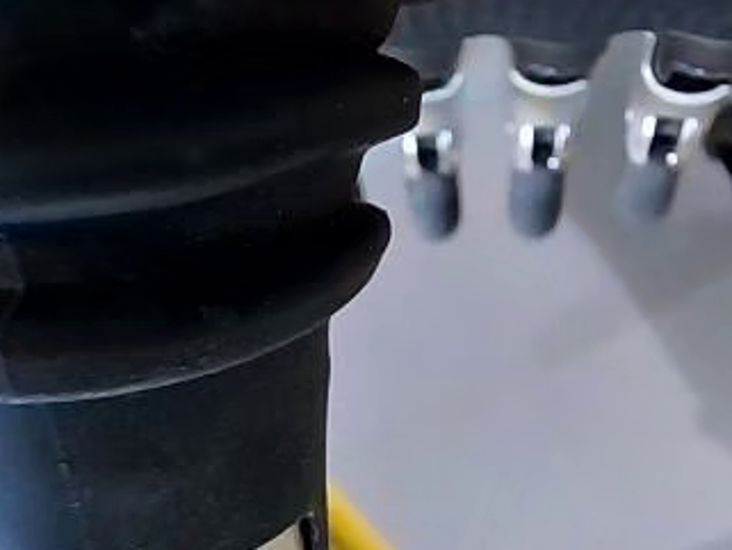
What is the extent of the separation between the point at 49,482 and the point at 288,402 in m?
0.024

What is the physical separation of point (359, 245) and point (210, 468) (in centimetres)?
2.8

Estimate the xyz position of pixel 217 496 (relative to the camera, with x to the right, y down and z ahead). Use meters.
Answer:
(-0.015, 0.023, 0.073)

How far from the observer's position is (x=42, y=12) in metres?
0.049

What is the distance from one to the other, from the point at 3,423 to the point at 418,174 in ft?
0.431

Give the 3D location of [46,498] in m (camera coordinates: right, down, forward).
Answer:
(-0.031, 0.022, 0.071)

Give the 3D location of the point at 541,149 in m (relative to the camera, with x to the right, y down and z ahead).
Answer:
(0.046, -0.032, 0.176)

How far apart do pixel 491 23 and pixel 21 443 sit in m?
0.086

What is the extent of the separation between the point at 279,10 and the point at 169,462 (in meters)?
0.044

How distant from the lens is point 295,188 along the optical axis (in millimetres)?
65

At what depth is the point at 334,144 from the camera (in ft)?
0.204

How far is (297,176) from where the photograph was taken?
64 mm

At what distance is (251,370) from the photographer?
0.069m

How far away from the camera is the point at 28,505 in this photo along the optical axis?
71 mm

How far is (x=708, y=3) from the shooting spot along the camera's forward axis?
0.097 m

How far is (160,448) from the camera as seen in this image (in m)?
0.069

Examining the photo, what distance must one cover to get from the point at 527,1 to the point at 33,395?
0.268 ft

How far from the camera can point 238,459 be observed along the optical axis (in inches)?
2.86
